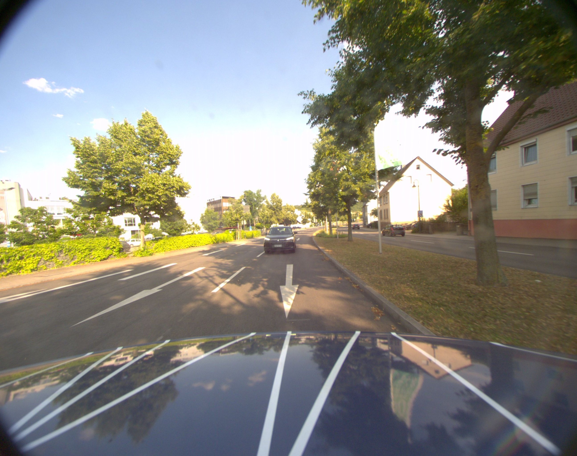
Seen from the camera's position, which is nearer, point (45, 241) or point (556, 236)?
point (556, 236)

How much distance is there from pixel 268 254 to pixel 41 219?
2785 cm

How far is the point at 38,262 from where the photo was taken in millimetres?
8617

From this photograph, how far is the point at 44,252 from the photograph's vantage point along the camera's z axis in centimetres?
878

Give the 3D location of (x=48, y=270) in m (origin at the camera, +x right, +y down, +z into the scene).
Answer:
(-10.59, 1.76, 8.91)

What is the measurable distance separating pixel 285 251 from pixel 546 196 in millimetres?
16756

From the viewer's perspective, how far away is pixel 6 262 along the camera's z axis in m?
7.72

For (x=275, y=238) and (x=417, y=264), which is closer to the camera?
(x=417, y=264)

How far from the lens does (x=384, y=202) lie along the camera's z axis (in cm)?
3979

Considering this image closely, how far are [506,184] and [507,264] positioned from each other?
478 inches

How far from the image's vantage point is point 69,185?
10.9 meters

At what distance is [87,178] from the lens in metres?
10.1

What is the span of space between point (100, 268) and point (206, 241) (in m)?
9.75

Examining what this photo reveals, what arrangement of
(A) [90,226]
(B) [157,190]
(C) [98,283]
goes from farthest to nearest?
1. (A) [90,226]
2. (B) [157,190]
3. (C) [98,283]

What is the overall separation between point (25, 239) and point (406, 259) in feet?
113

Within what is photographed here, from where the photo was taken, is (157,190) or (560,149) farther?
(560,149)

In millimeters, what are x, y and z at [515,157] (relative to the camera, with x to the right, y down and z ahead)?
(15956, -5144, 14319)

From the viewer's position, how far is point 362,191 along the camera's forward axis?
13391 mm

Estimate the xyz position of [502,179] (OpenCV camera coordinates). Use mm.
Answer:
(16047, -3819, 15310)

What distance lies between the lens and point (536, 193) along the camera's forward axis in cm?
1325

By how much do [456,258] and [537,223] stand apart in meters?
9.81

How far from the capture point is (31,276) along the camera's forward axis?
8.15m

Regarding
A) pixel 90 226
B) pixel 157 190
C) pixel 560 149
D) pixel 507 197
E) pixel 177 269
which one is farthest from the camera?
pixel 90 226
